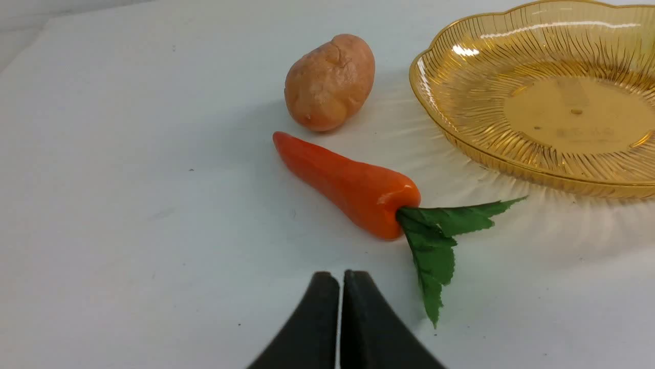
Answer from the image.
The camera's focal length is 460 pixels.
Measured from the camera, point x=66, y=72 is 516 millimetres away.
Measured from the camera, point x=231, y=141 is 388 millimetres away.
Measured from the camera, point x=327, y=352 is 80 millimetres away.
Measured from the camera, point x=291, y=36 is 529 millimetres away.
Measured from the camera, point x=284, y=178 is 346 millimetres away.
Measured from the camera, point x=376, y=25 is 527 millimetres away.
